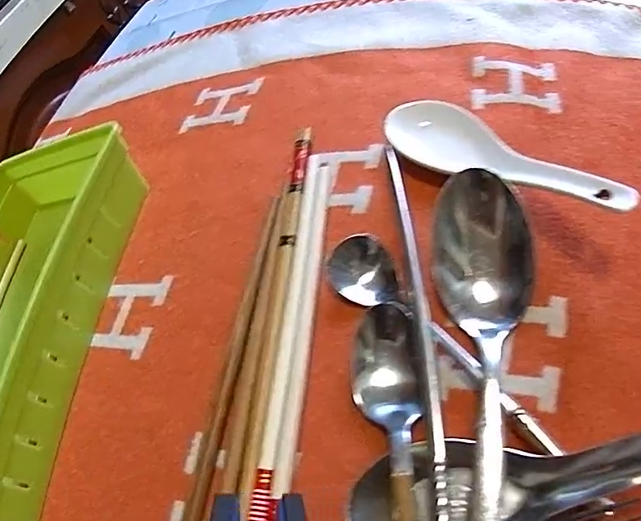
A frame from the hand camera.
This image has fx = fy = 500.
| deeper of the point at (406, 225) and the point at (336, 461) | The point at (406, 225) |
| the point at (370, 115)–the point at (406, 225) distance | 8.4 cm |
| the point at (381, 26) distance from the point at (4, 293) | 30.0 cm |
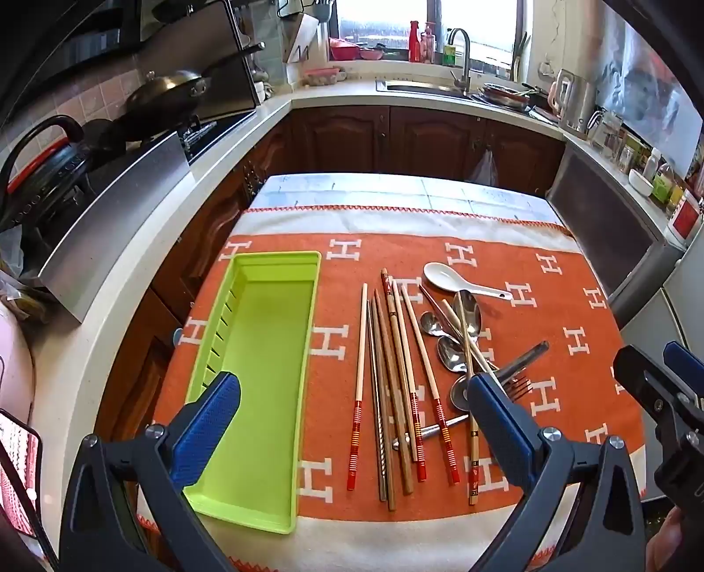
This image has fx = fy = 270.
| deeper of the point at (353, 289) and the point at (456, 199) | The point at (456, 199) |
| the point at (456, 199)–the point at (338, 229) distance | 25.6 cm |
| the point at (227, 165) distance from the point at (352, 402) | 48.5 cm |
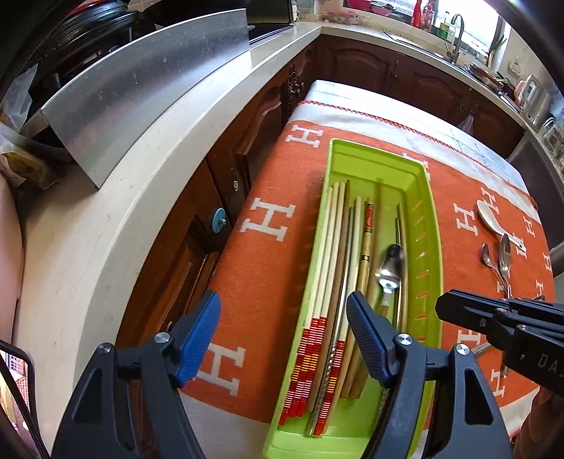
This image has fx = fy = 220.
| deeper of the point at (191, 103) and the point at (129, 238) | The point at (191, 103) |
| the point at (253, 415)–the point at (313, 425) distance | 5.1 cm |
| the point at (191, 103) distance from the point at (300, 113) | 19.8 cm |
